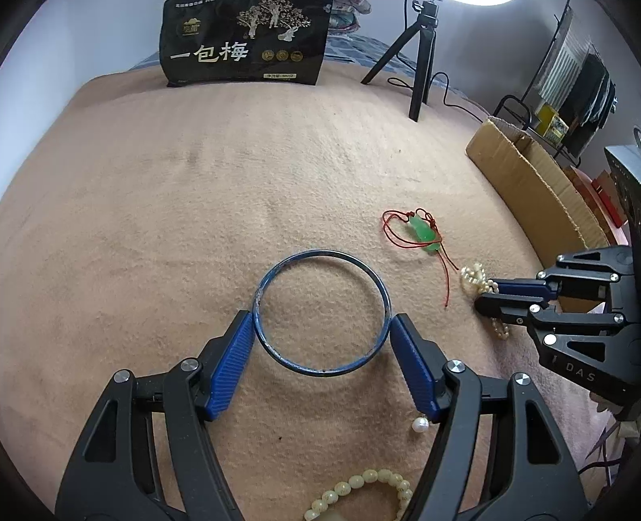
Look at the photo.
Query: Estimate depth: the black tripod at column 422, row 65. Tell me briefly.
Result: Somewhere near 25.4 centimetres.
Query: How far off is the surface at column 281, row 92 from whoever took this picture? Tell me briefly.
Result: About 26.2 centimetres.
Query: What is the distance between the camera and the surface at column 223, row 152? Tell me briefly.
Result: Somewhere near 17.9 centimetres.
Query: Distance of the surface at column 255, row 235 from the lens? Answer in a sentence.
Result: That's 14.4 centimetres.
